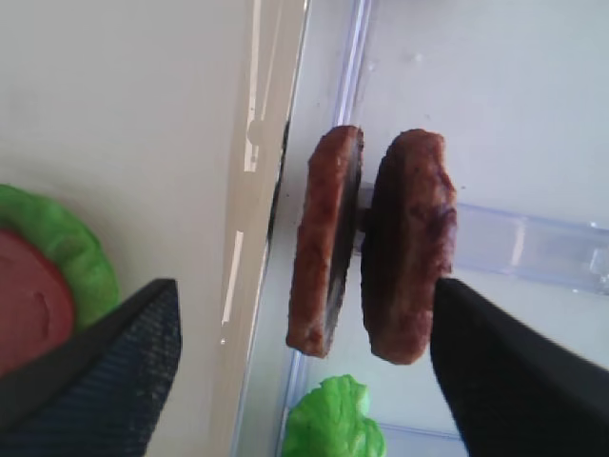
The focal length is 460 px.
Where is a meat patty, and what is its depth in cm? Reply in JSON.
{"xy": [411, 226], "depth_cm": 14.6}
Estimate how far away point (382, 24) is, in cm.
22.3
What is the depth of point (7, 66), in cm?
22.2
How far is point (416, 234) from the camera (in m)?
0.14
